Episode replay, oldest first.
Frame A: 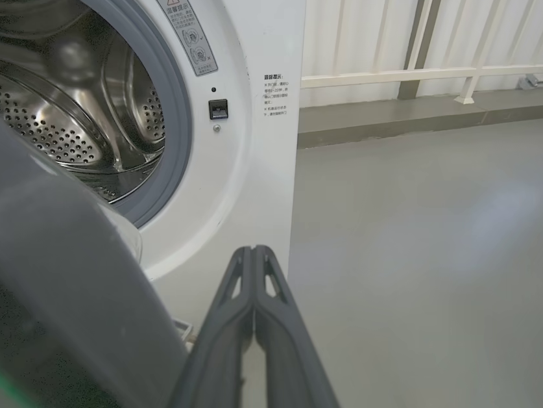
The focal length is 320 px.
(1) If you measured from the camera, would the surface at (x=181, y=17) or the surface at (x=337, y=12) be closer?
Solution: The surface at (x=181, y=17).
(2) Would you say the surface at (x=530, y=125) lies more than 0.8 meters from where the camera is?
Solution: Yep.
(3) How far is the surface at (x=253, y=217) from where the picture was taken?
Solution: 0.437 meters.
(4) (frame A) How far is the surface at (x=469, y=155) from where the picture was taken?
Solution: 1.240 meters.
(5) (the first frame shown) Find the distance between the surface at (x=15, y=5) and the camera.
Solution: 0.446 meters.
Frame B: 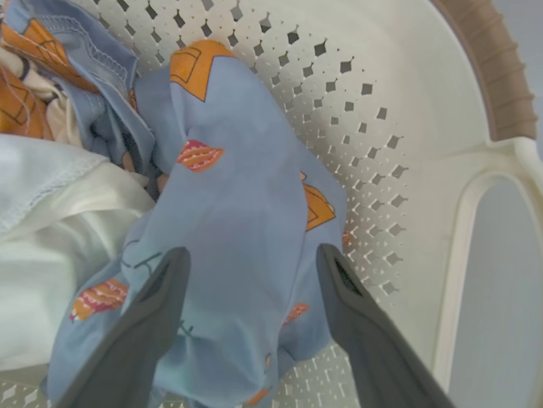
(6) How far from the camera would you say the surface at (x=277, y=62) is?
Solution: 0.131 meters.
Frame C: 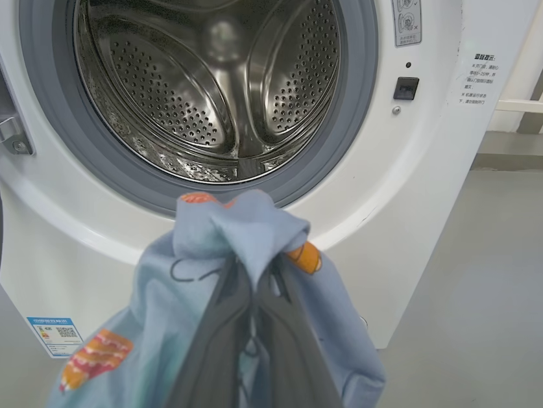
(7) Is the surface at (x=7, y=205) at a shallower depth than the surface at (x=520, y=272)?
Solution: Yep.
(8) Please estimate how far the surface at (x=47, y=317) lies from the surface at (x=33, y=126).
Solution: 0.292 meters.
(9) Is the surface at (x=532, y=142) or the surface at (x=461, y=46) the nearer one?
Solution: The surface at (x=461, y=46).
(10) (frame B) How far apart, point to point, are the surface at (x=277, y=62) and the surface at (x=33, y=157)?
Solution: 0.101 meters.
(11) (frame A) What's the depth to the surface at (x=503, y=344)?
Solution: 0.623 meters.
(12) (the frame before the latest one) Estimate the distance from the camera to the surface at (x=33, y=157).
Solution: 0.114 meters.
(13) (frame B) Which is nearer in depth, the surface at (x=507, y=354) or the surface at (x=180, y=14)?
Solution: The surface at (x=180, y=14).
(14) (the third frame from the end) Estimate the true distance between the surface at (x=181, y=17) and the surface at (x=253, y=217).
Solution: 0.250 meters.
